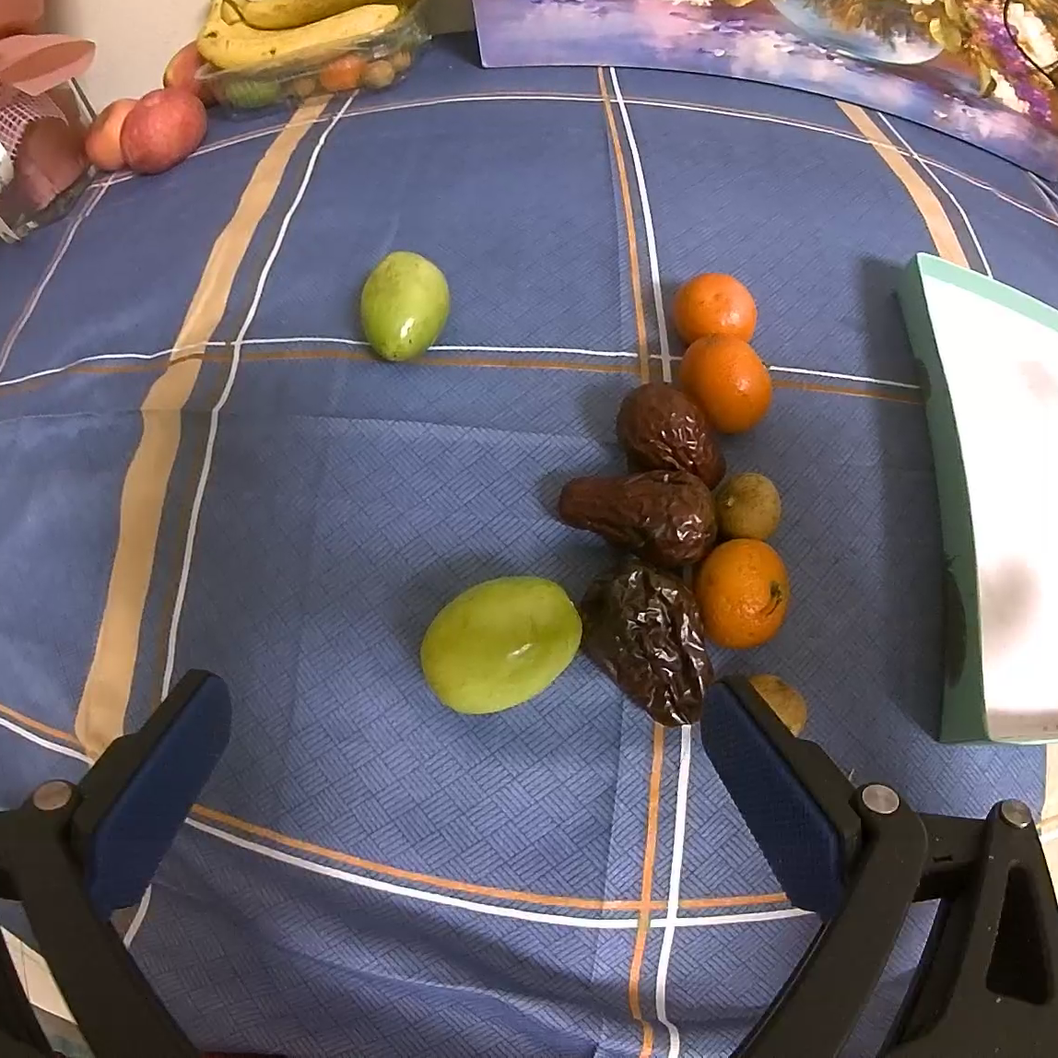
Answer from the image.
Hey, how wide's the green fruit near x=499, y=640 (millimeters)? 49 millimeters
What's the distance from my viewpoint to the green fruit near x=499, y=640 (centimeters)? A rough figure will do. 16 centimeters
